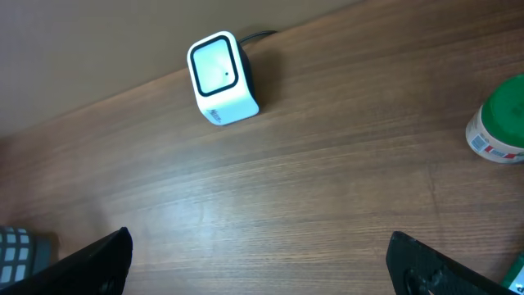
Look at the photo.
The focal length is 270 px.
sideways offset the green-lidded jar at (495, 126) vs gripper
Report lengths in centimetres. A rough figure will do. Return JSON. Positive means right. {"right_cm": 22}
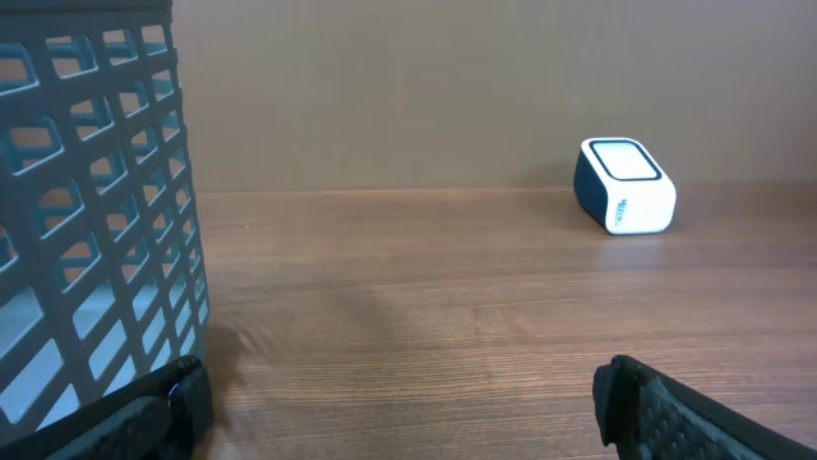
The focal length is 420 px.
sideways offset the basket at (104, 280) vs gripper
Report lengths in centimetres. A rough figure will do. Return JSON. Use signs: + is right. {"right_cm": -13}
